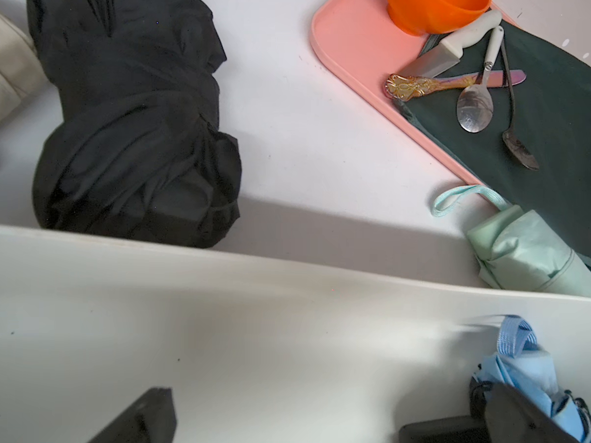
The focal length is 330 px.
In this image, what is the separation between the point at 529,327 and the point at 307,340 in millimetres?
133

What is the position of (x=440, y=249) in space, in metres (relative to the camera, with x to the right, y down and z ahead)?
(0.111, 0.020, 0.242)

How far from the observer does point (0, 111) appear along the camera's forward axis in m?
0.165

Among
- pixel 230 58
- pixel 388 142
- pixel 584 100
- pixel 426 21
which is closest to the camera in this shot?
pixel 230 58

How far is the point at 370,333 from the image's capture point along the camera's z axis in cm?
19.8

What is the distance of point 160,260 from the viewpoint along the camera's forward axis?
0.383 feet

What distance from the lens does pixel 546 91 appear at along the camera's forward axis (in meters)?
0.353

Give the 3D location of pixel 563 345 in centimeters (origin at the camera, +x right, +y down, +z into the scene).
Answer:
(16.7, 7.3, 19.1)

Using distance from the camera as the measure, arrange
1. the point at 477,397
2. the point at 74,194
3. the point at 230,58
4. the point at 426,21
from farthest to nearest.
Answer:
the point at 426,21 → the point at 230,58 → the point at 477,397 → the point at 74,194

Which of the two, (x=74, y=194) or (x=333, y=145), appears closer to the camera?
(x=74, y=194)

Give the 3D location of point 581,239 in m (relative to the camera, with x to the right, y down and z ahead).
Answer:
(0.266, 0.016, 0.280)

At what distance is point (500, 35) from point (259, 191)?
35.2 centimetres

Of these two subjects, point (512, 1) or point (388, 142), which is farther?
point (512, 1)

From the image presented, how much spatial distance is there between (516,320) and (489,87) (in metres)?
0.251

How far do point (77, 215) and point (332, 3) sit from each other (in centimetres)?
26.2

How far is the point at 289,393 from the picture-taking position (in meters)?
0.177

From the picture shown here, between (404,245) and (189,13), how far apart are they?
0.186m

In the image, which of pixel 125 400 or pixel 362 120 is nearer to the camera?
pixel 125 400

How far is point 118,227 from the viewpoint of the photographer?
129mm

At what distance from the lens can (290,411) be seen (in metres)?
0.174

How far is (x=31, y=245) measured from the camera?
10.6 centimetres

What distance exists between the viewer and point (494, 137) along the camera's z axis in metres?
0.298

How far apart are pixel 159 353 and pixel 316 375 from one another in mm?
80
